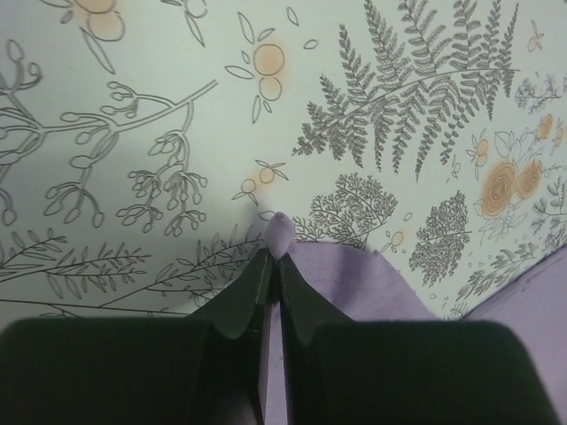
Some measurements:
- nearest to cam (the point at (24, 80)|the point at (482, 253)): the point at (24, 80)
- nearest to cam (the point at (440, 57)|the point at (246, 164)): the point at (246, 164)
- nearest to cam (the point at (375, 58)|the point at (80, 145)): the point at (80, 145)
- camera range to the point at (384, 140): 0.168 m
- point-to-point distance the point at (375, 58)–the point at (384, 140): 0.038 m
